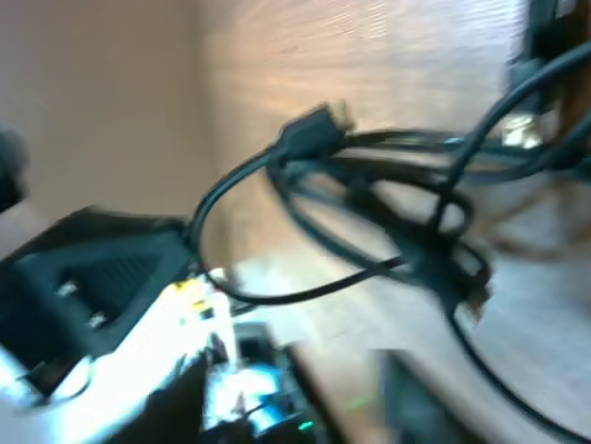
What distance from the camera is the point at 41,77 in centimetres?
71.6

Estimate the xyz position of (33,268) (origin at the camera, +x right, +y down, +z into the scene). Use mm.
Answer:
(-117, 21, 179)

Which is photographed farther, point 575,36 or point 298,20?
point 298,20

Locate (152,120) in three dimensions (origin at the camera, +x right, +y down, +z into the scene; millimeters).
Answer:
(-288, -204, 804)

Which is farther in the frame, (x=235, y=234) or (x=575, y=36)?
(x=235, y=234)

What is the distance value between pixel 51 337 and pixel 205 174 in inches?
27.76

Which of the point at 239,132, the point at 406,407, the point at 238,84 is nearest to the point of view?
the point at 406,407

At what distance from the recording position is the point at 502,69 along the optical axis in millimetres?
165

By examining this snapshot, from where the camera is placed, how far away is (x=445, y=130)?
20.6cm

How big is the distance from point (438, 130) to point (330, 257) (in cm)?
20.0

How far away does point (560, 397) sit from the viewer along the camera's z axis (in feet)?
0.573

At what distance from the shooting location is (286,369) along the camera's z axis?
586mm

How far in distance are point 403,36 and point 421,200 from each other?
9.3 cm

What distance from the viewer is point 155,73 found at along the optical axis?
77.9cm

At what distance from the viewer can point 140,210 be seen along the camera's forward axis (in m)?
0.852

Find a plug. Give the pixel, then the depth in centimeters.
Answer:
[313,130], 15.4 centimeters

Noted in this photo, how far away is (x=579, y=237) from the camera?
15.1 centimetres

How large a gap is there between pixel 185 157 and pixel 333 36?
618 mm
